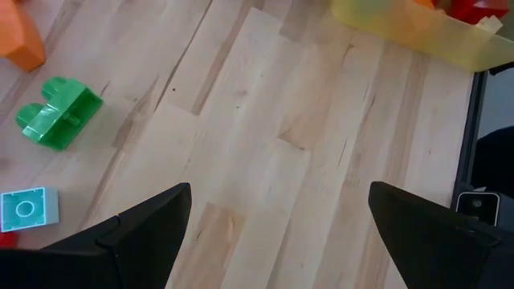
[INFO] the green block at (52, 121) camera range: 0.224 meters
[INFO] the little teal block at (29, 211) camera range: 0.217 meters
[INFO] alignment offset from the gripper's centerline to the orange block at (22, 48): 0.225 meters left, 0.059 meters up
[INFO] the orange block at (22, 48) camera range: 0.233 meters
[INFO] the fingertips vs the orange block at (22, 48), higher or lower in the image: lower
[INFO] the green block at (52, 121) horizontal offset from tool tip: 0.190 meters left
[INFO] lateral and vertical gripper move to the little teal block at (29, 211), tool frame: 0.204 meters left, 0.070 meters down
